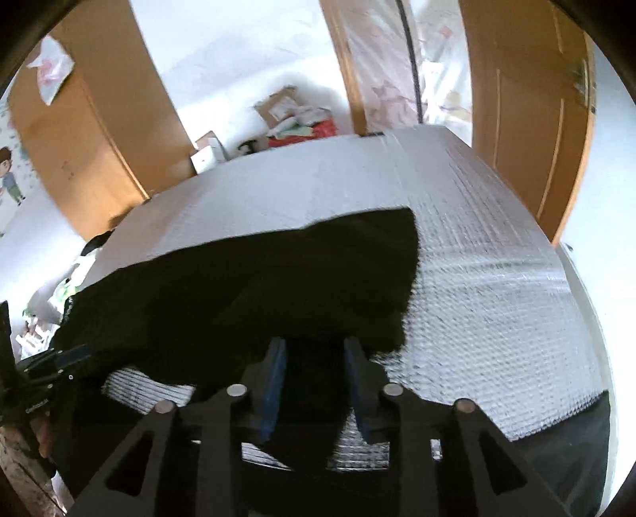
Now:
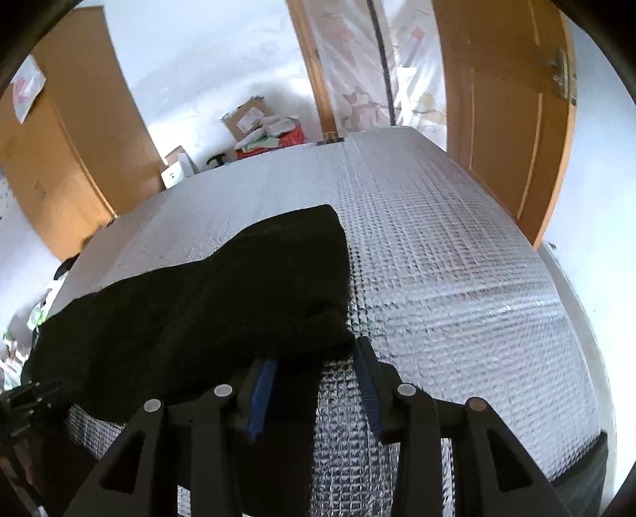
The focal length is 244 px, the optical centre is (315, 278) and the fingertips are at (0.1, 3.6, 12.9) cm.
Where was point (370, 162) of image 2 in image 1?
[412, 157]
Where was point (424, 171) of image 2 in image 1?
[460, 169]
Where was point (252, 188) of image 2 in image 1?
[301, 178]
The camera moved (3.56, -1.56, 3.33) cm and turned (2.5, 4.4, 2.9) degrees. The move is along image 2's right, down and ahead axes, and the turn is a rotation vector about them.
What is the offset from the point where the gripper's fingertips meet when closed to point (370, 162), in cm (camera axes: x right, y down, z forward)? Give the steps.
In image 1: (412, 157)
Lens distortion: too large to triangulate
Depth ≈ 28.6 cm
Right of the camera ≈ 7.2 cm
Down from the camera ≈ -15.2 cm
From the fingertips = (right, down, depth) - fingertips = (7.2, -15.2, 28.6) - (0.1, 3.6, 12.9) = (7.1, -18.8, 15.7) cm
If I closed now, would that point be between the fingertips? no
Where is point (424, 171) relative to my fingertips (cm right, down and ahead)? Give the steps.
In image 1: (460, 169)
Lens distortion: too large to triangulate
Depth ≈ 24.7 cm
Right of the camera ≈ 12.9 cm
Down from the camera ≈ -12.7 cm
From the fingertips = (right, down, depth) - fingertips = (12.9, -12.7, 24.7) - (0.1, 3.6, 12.9) = (12.8, -16.3, 11.8) cm
If I closed now, would that point be between the fingertips? no
